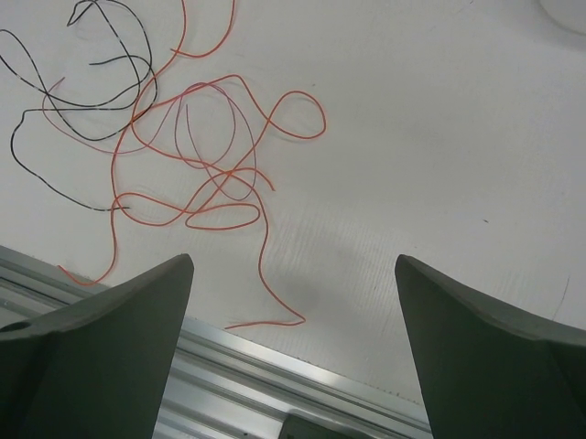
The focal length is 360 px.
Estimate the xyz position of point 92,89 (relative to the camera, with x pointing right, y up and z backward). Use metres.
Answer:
(-0.215, 0.141, -0.379)

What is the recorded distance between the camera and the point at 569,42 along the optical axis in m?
0.360

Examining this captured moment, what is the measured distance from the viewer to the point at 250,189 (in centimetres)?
35.9

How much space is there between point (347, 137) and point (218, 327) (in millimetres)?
228

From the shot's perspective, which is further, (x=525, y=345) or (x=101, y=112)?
(x=101, y=112)

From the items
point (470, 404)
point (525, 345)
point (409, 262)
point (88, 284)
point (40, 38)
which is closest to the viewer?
point (525, 345)

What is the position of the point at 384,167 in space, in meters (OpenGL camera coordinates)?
(0.089, 0.053, -0.355)

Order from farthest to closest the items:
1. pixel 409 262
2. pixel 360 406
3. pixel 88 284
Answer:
pixel 88 284
pixel 360 406
pixel 409 262

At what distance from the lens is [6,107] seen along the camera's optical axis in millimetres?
382

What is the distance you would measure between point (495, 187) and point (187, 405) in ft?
1.209

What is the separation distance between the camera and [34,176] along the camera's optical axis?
37.2 centimetres

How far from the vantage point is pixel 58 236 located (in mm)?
365

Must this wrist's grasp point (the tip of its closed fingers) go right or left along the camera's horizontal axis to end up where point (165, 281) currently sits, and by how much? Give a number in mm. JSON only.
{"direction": "left", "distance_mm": 42}

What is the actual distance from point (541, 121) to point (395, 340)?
0.262 m

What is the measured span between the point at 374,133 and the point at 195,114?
0.185 metres

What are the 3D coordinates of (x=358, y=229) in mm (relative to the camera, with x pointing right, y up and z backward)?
(63, -8, -350)

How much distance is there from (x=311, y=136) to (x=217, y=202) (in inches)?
4.57

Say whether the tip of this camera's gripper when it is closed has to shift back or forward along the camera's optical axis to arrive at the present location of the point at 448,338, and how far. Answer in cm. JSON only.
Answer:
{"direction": "back", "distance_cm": 5.0}

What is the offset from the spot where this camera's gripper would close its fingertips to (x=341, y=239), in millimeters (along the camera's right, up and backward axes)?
(47, 0, -200)

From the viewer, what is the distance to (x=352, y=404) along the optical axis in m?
0.335

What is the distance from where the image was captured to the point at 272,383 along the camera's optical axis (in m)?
0.341

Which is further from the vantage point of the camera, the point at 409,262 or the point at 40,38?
the point at 40,38

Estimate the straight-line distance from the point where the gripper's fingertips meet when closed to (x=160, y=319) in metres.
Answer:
0.056

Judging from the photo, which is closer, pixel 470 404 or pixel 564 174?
pixel 470 404

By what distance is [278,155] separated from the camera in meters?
0.361

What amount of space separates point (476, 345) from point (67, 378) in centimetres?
8.9

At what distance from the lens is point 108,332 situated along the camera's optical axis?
0.278 feet
